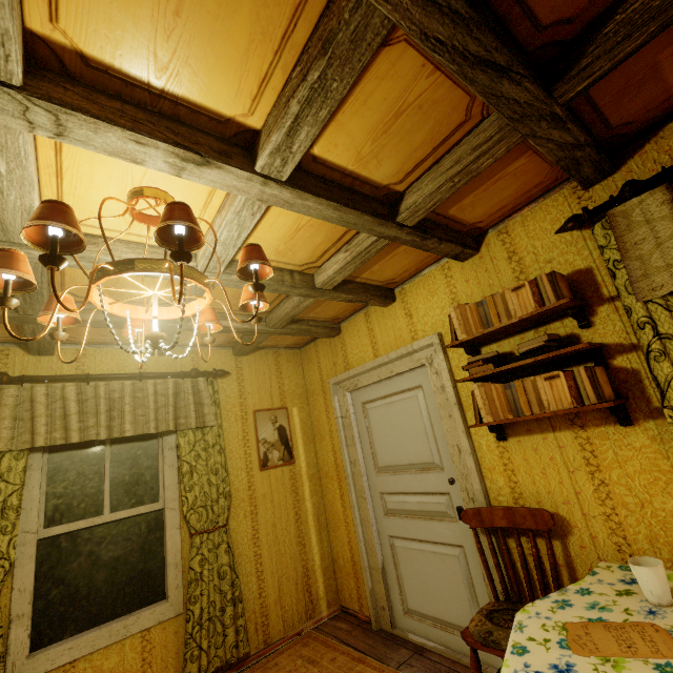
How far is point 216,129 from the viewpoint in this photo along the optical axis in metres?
1.32

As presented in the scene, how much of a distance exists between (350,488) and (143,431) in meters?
2.01

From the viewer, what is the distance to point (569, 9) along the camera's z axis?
3.74ft

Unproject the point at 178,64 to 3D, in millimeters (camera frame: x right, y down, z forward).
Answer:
(-508, -873, 1081)

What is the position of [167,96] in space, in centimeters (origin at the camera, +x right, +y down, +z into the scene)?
(-58, -83, 117)

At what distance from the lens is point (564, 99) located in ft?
4.40

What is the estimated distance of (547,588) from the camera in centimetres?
203

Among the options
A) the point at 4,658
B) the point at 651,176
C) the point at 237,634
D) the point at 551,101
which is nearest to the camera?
the point at 551,101

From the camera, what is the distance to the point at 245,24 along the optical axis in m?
1.01

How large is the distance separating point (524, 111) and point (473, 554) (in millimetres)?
2746

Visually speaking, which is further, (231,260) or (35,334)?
(35,334)

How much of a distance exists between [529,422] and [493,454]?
35cm

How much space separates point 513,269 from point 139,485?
3.50 meters

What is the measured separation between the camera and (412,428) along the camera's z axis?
2945 mm

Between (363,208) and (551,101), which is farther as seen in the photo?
(363,208)

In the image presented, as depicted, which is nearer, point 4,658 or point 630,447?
point 630,447

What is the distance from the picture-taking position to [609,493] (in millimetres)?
1816

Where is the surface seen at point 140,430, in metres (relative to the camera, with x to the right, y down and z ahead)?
(-1.69, 0.81, 2.89)

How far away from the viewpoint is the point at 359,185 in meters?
1.75

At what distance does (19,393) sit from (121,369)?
0.72 meters

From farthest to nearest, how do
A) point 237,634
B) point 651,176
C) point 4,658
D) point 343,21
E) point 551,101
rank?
1. point 237,634
2. point 4,658
3. point 651,176
4. point 551,101
5. point 343,21

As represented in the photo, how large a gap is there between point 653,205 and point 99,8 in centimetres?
223

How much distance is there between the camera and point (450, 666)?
246 cm
